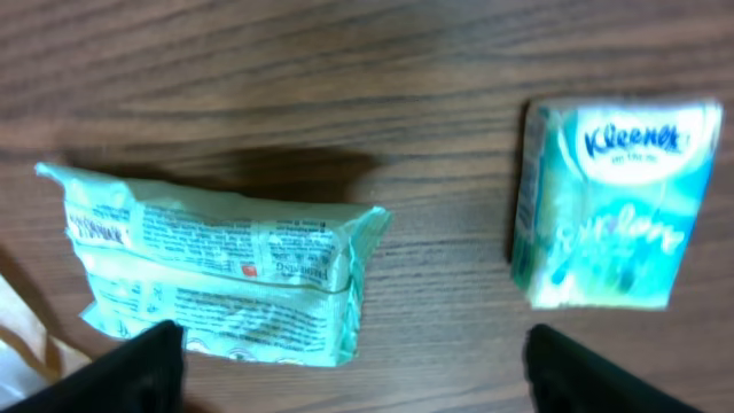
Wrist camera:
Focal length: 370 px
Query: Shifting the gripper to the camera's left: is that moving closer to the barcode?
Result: Yes
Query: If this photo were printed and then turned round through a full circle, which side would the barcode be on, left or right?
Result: Left
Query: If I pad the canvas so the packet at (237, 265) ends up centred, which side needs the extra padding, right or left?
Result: Left
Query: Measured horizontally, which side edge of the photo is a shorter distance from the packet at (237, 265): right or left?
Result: Left
